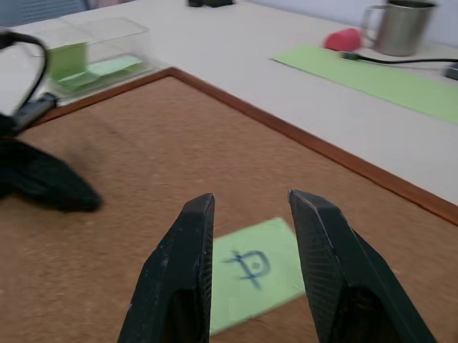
1. Scanning this image right to left, as in Arabic, would you reach the red pushpin after or before the centre?
before
2. Relative to the green note, does the red pushpin belong to the foreground or the background of the shot?
the background
3. Would an on-camera flash light the red pushpin more strongly than the green note?
no
4. Someone facing the camera is told to glance toward the red pushpin. With 12 o'clock straight ahead, should they glance nearer 3 o'clock or 9 o'clock?
9 o'clock
